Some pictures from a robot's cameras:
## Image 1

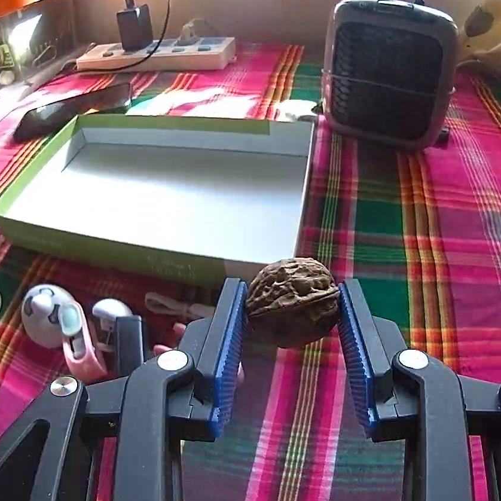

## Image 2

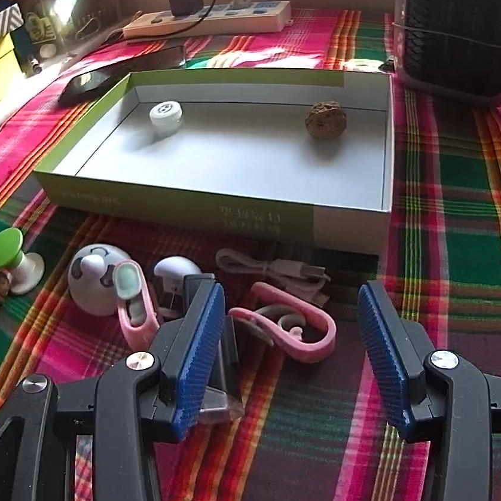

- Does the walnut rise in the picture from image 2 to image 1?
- no
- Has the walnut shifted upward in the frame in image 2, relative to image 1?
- yes
